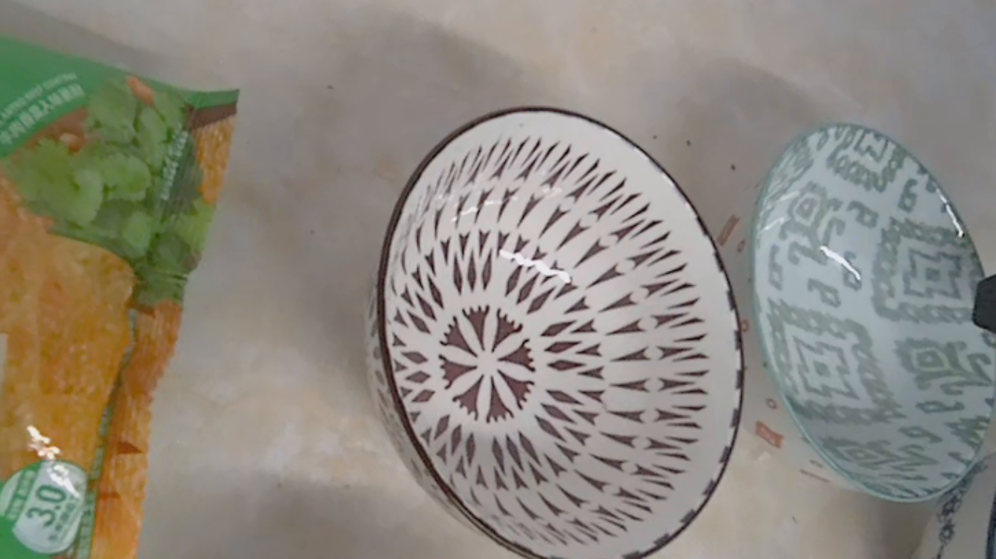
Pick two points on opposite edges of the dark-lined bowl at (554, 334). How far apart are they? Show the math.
Actual span ~ 10.1 cm
Opposite edges: (375, 339), (741, 339)
Apparent span = 741 - 375 = 366 px
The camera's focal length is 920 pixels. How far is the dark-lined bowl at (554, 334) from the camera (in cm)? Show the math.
Distance from the camera = focal length * actual span / apparent span = 920 * 10.1 / 366 = 25.4 cm
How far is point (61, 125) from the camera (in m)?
0.212
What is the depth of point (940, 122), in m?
0.429
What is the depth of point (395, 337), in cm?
24.6
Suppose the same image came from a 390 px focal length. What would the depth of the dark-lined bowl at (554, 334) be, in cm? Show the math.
Distance from the camera = focal length * actual span / apparent span = 390 * 10.1 / 366 = 10.8 cm
